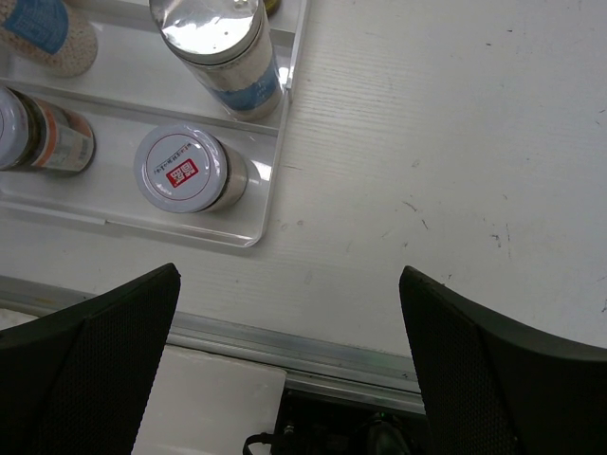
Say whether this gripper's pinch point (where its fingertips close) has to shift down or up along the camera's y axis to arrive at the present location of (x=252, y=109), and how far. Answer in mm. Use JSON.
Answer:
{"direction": "up", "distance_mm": 117}

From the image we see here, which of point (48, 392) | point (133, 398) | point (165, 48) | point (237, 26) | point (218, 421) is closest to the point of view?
point (48, 392)

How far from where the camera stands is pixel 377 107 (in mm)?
339

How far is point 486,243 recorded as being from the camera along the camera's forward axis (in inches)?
13.58

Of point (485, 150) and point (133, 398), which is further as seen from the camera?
point (485, 150)

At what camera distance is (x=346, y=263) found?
1.149 ft

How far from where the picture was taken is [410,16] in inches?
13.12

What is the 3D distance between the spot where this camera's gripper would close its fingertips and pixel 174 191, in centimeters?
13.6

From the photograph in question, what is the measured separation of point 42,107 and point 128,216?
0.111 meters

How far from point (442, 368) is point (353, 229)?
0.814 feet

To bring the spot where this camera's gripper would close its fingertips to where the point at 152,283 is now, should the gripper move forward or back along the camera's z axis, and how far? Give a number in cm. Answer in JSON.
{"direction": "back", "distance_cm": 2.4}

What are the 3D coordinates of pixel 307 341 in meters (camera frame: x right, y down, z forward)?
(0.004, 0.105, 0.359)

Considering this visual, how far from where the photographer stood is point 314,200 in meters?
0.347

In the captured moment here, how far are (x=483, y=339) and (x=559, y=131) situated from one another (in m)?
0.341

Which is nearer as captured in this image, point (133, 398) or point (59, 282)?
point (133, 398)

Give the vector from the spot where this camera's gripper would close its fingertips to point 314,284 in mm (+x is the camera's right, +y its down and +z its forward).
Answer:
(16, 32, 203)

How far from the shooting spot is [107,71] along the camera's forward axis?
33.8cm

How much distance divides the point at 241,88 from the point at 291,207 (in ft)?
0.424

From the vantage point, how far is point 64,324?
86 mm

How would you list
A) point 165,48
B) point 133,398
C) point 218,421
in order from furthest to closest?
1. point 218,421
2. point 165,48
3. point 133,398

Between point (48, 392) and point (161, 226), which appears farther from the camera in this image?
point (161, 226)

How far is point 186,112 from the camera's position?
1.080ft

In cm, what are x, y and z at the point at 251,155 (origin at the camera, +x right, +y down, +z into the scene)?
(-4.8, -7.1, 34.1)

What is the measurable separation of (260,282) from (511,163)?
0.258 metres

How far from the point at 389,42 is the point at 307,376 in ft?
1.063

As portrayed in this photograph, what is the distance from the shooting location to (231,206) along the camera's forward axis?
0.345 meters

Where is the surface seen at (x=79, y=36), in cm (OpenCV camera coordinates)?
(-18.9, -16.5, 30.9)
